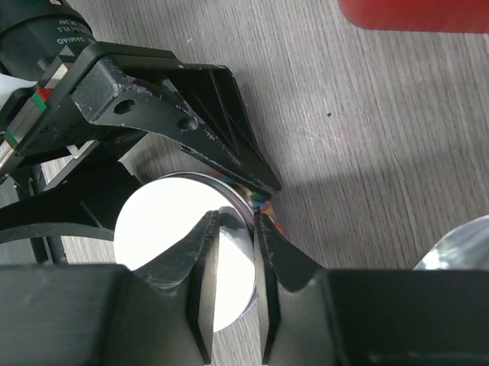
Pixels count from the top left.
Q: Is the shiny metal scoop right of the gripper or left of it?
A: right
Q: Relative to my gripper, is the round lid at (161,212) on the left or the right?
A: left
